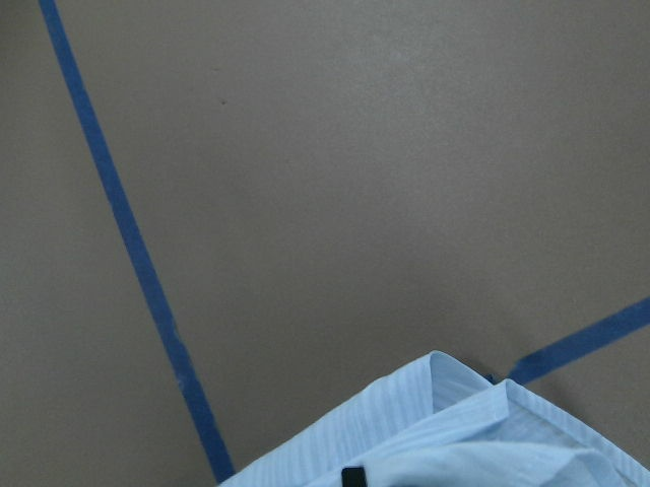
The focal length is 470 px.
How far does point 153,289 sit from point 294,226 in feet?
0.252

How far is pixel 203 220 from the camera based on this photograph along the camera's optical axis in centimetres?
23.8

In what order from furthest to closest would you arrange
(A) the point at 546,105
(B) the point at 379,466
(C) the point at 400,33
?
(C) the point at 400,33 → (A) the point at 546,105 → (B) the point at 379,466

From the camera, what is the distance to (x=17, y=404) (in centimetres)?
23.1

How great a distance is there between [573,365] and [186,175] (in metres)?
0.202

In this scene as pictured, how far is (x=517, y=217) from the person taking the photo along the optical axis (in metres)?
0.211

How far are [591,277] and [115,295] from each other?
0.222 metres

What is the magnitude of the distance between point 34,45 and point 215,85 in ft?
0.407

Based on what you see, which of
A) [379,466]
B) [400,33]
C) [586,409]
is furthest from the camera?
[400,33]

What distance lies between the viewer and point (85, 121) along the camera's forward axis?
0.263 metres

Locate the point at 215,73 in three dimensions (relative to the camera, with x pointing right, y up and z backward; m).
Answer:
(-0.060, 0.092, -0.256)

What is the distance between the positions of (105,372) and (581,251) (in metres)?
0.226

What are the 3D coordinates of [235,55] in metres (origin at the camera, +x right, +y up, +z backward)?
(-0.050, 0.102, -0.256)

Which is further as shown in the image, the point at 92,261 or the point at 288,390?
the point at 92,261

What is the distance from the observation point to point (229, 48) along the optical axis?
0.846 feet

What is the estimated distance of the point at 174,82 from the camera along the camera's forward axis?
25.9 centimetres

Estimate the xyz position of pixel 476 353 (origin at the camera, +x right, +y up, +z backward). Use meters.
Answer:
(0.064, -0.048, -0.200)

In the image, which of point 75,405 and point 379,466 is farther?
point 75,405

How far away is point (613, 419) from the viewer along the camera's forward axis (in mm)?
187

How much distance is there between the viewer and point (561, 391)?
192 mm

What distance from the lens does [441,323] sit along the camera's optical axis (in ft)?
0.674
